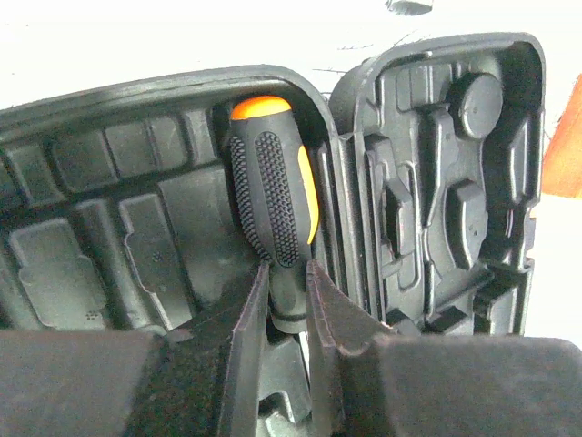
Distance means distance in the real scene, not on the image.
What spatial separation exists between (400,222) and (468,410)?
15.5 cm

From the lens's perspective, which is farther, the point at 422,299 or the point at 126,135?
the point at 422,299

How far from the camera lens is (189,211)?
12.6 centimetres

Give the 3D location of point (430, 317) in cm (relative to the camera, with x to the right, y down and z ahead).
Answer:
(9.0, 6.2, 23.0)

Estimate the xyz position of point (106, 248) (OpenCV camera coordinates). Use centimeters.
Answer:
(-6.0, 0.8, 11.3)

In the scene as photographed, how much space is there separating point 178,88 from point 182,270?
0.205ft

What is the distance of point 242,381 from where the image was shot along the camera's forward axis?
0.07 m

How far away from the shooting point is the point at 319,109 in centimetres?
12.5

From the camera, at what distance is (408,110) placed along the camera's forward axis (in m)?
0.17

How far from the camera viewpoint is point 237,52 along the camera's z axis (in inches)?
5.57

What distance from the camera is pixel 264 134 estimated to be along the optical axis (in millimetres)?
120

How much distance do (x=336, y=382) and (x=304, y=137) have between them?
4.06 inches

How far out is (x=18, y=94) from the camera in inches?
4.36

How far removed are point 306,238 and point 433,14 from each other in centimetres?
14.7

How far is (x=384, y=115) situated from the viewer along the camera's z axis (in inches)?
6.53

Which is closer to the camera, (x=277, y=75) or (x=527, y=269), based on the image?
(x=277, y=75)

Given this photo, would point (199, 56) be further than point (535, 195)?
No
